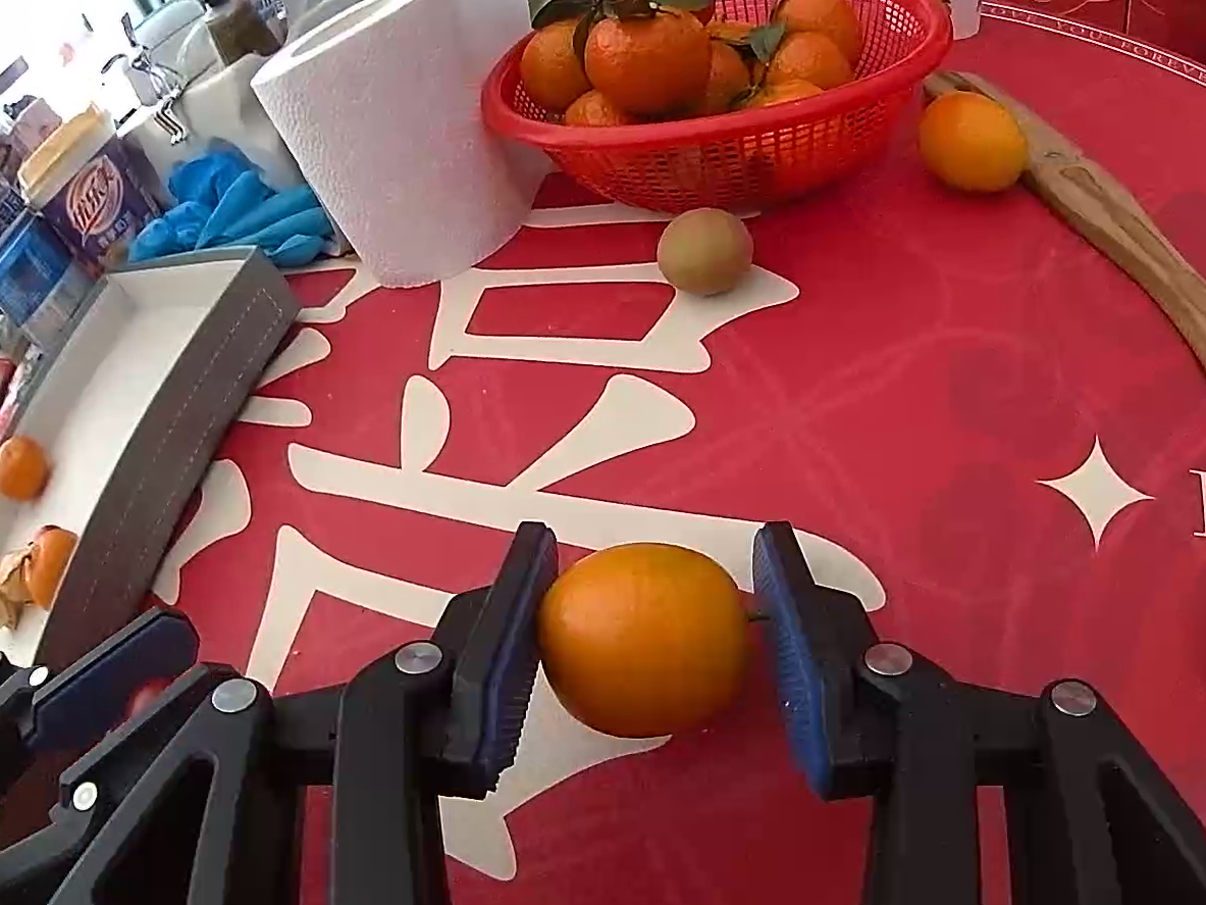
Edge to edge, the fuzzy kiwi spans 27 millimetres.
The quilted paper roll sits 183 millimetres from the camera.
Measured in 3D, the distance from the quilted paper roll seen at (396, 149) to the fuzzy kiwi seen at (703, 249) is 106 millimetres.
